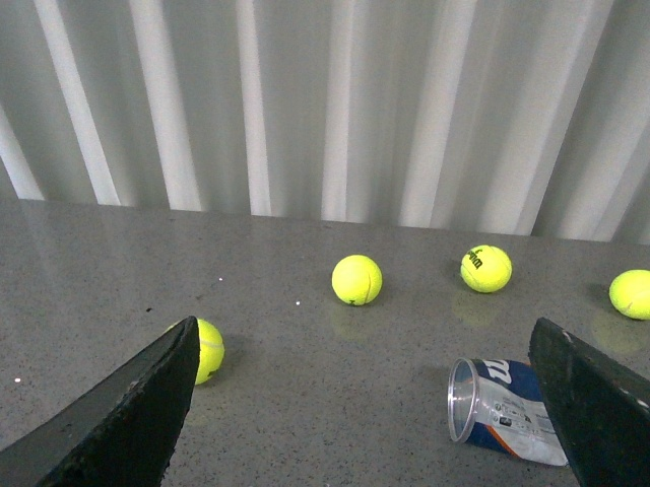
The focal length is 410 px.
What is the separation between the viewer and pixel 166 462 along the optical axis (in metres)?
0.085

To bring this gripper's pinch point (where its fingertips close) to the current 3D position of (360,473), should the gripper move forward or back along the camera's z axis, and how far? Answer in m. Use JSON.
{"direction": "forward", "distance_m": 0.251}

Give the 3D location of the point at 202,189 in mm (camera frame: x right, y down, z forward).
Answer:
(-230, -114, 766)

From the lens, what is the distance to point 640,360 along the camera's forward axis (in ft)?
1.626

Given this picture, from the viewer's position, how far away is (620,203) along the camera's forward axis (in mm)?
698

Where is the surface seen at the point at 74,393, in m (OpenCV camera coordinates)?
(-0.253, 0.145, 0.406)

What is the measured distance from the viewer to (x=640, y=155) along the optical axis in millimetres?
652

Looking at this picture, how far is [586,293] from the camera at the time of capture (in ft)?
1.989

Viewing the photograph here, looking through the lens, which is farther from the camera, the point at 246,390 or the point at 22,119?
the point at 22,119

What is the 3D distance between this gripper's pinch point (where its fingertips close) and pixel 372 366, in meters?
0.377

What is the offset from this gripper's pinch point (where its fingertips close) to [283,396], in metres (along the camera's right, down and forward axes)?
(-0.051, 0.130, 0.316)

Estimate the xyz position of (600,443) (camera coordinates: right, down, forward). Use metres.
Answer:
(0.054, 0.038, 0.078)

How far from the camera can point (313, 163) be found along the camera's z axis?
2.356 feet

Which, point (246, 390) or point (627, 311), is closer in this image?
point (246, 390)

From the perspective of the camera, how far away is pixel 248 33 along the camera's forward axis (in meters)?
0.600

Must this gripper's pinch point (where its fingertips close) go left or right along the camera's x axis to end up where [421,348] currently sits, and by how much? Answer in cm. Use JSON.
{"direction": "right", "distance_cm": 10.9}

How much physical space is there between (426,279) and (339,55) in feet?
1.202

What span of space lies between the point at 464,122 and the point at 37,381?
2.205ft

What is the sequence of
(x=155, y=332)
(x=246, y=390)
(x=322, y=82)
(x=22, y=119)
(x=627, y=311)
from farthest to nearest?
1. (x=22, y=119)
2. (x=322, y=82)
3. (x=627, y=311)
4. (x=155, y=332)
5. (x=246, y=390)

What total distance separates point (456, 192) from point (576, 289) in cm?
24.6

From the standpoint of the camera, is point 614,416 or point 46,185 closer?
point 614,416

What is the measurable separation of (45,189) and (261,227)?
46.0 centimetres

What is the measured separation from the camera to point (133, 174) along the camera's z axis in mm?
776

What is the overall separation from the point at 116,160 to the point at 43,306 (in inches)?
13.01

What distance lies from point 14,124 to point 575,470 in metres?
0.930

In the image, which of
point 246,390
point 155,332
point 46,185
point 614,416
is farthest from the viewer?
point 46,185

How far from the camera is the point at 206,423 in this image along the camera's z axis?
0.385 m
